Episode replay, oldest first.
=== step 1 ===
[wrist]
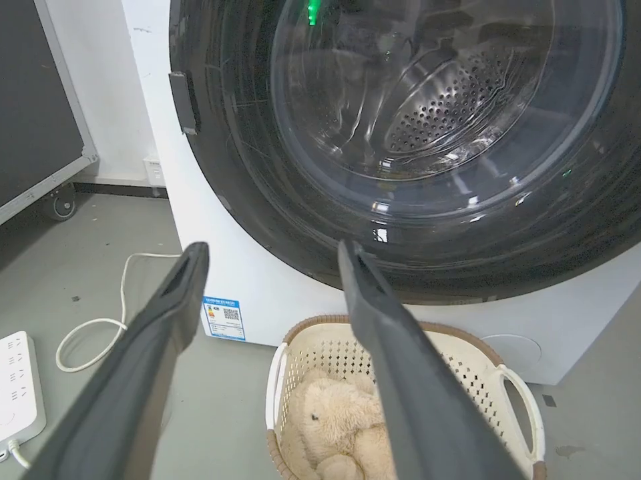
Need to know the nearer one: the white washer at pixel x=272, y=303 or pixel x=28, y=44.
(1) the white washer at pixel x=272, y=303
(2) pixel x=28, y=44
(1)
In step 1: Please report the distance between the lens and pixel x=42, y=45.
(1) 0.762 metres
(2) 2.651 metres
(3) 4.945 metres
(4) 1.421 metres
(1)
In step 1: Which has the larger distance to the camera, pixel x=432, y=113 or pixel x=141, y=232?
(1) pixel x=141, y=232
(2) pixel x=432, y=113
(1)
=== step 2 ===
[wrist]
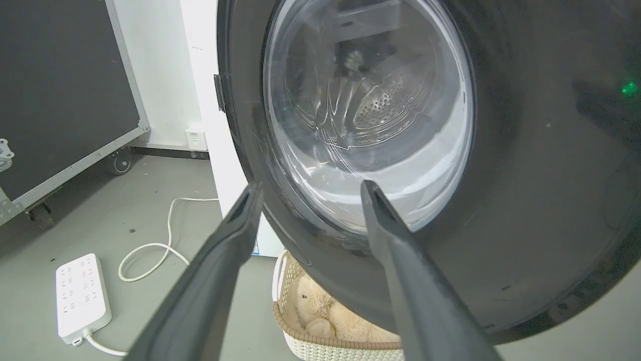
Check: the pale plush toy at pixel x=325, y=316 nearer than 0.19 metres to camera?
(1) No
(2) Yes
(1)
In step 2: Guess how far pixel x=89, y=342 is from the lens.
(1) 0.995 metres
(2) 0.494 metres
(2)
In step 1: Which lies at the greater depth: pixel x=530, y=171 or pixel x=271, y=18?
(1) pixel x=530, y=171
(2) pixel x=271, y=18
(1)
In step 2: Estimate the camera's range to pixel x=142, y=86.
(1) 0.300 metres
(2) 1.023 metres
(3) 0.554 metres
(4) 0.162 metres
(2)
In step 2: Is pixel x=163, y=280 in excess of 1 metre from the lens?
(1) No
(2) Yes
(1)
